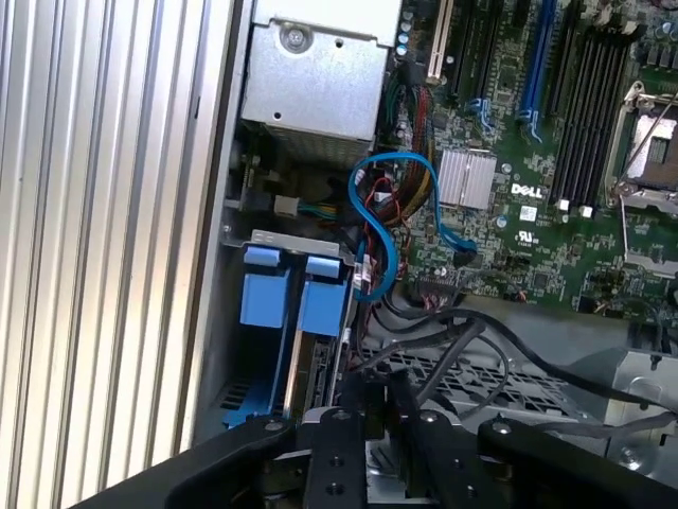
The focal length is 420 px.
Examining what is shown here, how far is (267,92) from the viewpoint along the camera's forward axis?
19.2cm

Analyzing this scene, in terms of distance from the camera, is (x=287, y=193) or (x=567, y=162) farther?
(x=567, y=162)

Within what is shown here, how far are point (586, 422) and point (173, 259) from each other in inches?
13.23

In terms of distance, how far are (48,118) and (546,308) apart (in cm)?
45.3

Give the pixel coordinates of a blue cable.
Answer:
(386, 243)

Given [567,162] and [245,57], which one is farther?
[567,162]

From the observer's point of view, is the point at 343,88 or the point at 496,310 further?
the point at 496,310

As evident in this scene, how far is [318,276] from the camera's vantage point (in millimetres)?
214

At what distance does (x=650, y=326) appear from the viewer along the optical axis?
1.181 ft

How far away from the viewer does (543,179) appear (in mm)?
340

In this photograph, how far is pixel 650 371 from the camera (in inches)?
10.94

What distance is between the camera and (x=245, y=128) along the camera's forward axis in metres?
0.207

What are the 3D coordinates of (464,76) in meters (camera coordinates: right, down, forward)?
(0.100, -0.145, 0.330)

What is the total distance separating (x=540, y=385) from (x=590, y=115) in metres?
0.222

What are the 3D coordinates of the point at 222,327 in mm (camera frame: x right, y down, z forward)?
(-68, 40, 248)

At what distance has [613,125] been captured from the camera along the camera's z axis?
338 millimetres

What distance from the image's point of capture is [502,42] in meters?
0.328

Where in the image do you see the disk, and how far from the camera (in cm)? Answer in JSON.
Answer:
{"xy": [317, 358], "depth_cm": 22.0}

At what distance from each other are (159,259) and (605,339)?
0.397 meters
